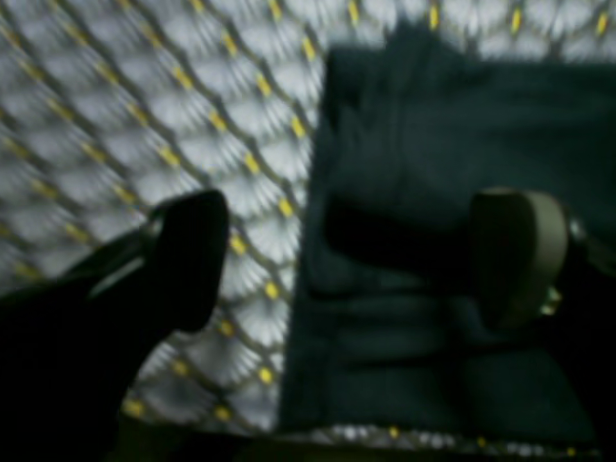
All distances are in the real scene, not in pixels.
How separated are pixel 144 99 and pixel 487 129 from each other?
0.162 meters

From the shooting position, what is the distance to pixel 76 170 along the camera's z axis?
0.590 feet

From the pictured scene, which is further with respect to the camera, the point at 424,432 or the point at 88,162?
the point at 88,162

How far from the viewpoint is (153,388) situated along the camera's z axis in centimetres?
16.8

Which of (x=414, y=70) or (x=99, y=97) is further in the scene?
(x=99, y=97)

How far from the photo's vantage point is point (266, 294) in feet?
0.538

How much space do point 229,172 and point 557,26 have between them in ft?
0.554

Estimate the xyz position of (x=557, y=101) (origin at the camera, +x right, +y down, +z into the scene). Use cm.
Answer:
(11.5, -6.0, 14.7)

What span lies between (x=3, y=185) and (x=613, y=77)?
292 millimetres

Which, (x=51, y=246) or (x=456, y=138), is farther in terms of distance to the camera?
(x=51, y=246)

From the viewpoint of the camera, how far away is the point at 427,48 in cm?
15.8

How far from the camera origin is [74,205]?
0.179 m

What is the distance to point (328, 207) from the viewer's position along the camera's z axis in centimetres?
16.0

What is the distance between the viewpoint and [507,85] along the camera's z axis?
0.151 metres

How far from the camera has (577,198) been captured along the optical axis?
0.142 m

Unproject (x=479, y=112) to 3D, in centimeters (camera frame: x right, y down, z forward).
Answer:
(7.9, -5.5, 15.2)

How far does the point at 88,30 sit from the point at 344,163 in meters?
0.143

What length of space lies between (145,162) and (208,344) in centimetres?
9.1

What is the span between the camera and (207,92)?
174 millimetres

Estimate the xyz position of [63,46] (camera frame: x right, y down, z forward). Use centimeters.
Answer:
(-11.8, -9.0, 18.5)
